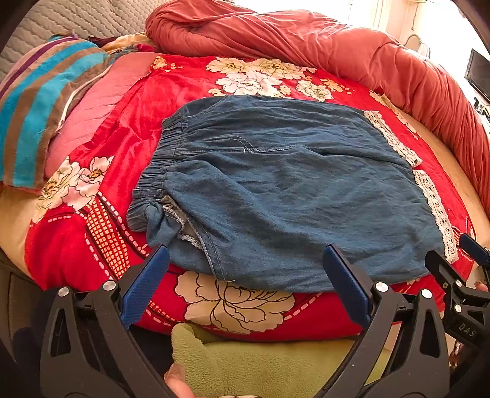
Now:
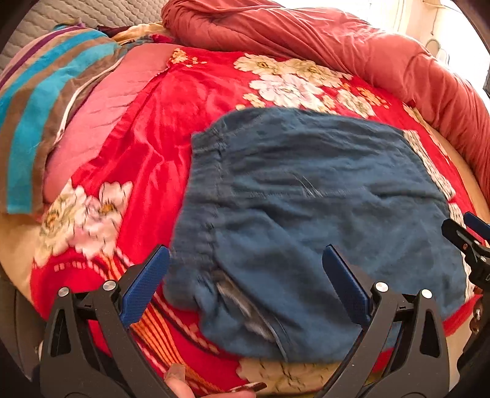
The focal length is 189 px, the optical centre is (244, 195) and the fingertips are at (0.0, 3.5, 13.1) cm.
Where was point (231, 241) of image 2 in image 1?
[178, 177]
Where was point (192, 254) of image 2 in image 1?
[150, 188]
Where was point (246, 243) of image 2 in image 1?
[188, 178]
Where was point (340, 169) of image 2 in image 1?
[281, 134]
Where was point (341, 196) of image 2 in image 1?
[277, 151]
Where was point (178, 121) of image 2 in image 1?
[154, 113]
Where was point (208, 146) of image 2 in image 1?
[174, 125]
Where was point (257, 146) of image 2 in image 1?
[208, 121]
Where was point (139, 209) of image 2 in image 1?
[117, 170]
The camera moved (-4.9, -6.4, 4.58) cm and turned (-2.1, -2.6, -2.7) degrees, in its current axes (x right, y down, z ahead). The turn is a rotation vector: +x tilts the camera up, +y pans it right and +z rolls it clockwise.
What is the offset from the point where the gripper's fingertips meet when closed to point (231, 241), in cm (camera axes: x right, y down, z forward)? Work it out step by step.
In image 1: (178, 177)
Lens distortion: small
Corrected for the turn = (178, 177) rotated by (2.1, 2.6, 2.7) degrees = (188, 167)
Shift in y = 167 - 241 = -74 px
Pixels from centre = 167 - 195 = -28 px
Depth = (focal length * move down - pixels from centre * move ahead) / shift = (189 * (-6.4) - (-28) * 4.58) / (-74) = (-1209.6 - (-128.24)) / (-74) = -1081.36 / (-74) = 14.6 cm
Right of the camera ≈ -1.1 cm
Down from the camera ≈ 3.7 cm
Offset = (right, down, depth) - fingertips = (-1.1, 3.7, 14.6) - (0.0, 3.5, 13.1) = (-1.1, 0.2, 1.5) cm
Between the fingers? maybe
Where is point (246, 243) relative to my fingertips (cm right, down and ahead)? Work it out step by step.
In image 1: (188, 178)
Lens distortion: small
Corrected for the turn = (188, 178) rotated by (2.1, 2.6, 2.7) degrees = (198, 169)
Shift in y = 169 - 243 = -74 px
Pixels from centre = 169 - 195 = -26 px
Depth = (focal length * move down - pixels from centre * move ahead) / shift = (189 * (-6.4) - (-26) * 4.58) / (-74) = (-1209.6 - (-119.08)) / (-74) = -1090.52 / (-74) = 14.7 cm
Right of the camera = (x - centre x) * depth / focal length = (246 - 244) * 14.7 / 189 = 0.2 cm
Down from the camera = (y - centre y) * depth / focal length = (243 - 195) * 14.7 / 189 = 3.7 cm
Offset = (right, down, depth) - fingertips = (0.2, 3.7, 14.7) - (0.0, 3.5, 13.1) = (0.2, 0.2, 1.6) cm
Between the fingers? maybe
